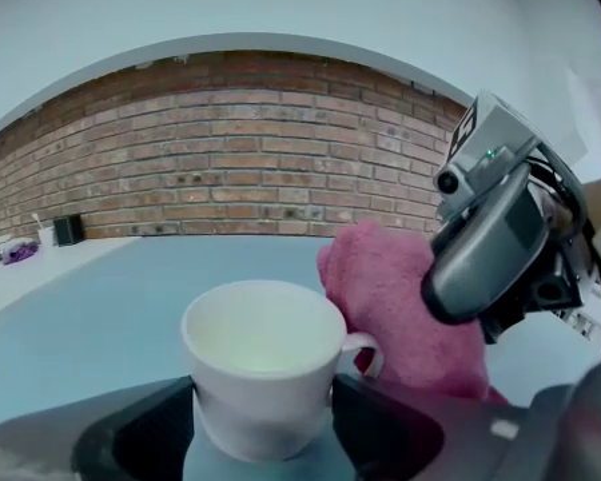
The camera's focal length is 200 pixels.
Prompt: Which is further into the scene, pixel (94,289) or pixel (159,215)?
Response: pixel (159,215)

Prompt: how far away is pixel (182,118) from the camera in this shot
(Unit: mm) Digits only.
Response: 578

Prompt: Compute the depth of the red brick wall at (211,127) in camera coordinates. (Unit: mm) Digits only.
Response: 609

Prompt: Estimate how far from the lens pixel (120,151) is. (Unit: mm) Digits only.
Response: 544

Prompt: Is pixel (313,394) at less than 200 mm from the camera? Write 1 for yes and 0 for no.
Response: 1

Prompt: In terms of depth, which comes first from the camera: pixel (166,124) or pixel (266,404)?
Response: pixel (266,404)

Prompt: What's the straight distance from the red brick wall at (211,127) over to pixel (182,118) (mm)? Digits only.
Response: 112

Prompt: how far pixel (159,215) from pixel (94,289)
(Unit: mm) Digits only.
Response: 458

